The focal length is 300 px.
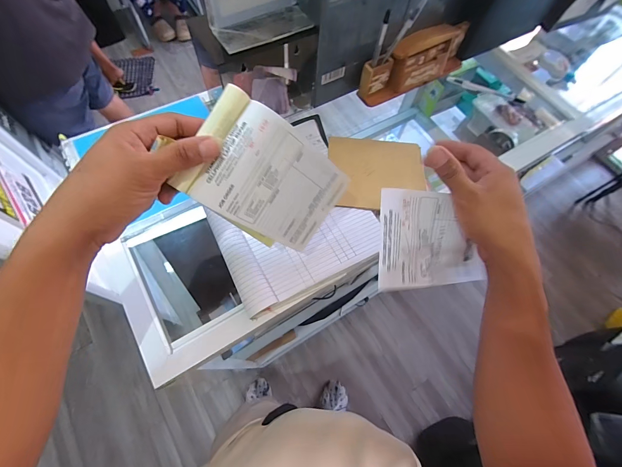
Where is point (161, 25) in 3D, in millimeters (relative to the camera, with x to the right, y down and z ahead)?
(-919, -1282, 1822)

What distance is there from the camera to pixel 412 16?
0.43m

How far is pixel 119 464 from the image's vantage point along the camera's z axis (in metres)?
1.10

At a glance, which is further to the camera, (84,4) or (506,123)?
(84,4)

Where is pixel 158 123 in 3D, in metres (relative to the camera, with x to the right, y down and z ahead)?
(-0.132, -0.095, 0.256)

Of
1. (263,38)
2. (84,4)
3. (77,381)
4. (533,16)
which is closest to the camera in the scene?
(263,38)

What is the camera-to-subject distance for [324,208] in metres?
0.35

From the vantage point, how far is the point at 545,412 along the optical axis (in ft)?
0.94

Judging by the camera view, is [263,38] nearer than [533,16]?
Yes

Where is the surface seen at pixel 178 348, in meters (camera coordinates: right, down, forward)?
(-0.161, 0.139, 0.359)

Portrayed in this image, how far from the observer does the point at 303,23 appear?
0.40 meters

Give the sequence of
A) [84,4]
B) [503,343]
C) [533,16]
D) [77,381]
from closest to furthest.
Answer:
1. [503,343]
2. [533,16]
3. [77,381]
4. [84,4]

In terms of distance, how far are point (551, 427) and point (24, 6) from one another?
135.1cm

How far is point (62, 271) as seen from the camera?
0.743ft

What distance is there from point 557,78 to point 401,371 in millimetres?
1180

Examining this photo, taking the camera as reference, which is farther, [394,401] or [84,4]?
[84,4]

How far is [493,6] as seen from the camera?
1.620ft

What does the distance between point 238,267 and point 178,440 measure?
1.16 m

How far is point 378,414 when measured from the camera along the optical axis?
3.990ft

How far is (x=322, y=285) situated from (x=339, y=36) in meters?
0.36

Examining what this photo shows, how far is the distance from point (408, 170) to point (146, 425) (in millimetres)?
1376

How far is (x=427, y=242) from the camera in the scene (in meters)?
0.33

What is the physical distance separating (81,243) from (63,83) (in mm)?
1118
